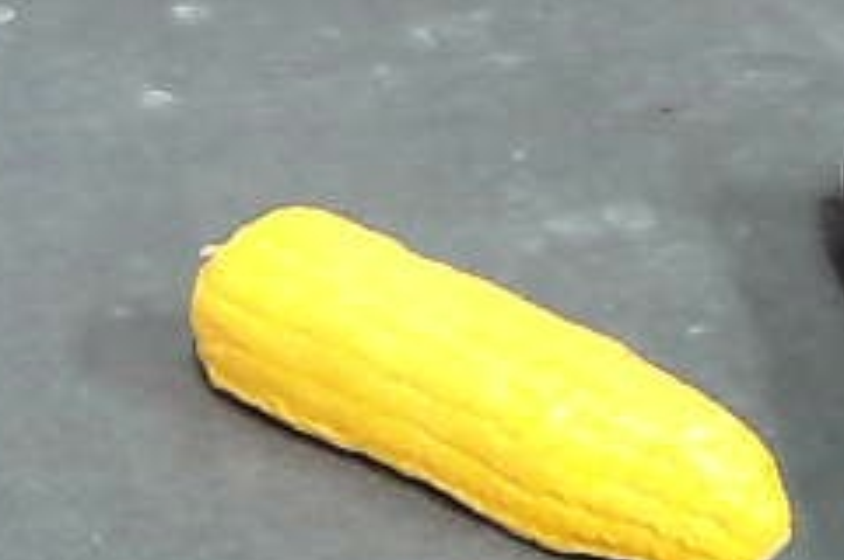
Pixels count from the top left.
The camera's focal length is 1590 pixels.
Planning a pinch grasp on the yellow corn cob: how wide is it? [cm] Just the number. 4.2
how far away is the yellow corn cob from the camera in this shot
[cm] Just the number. 32.0
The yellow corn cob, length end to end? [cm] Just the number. 13.2
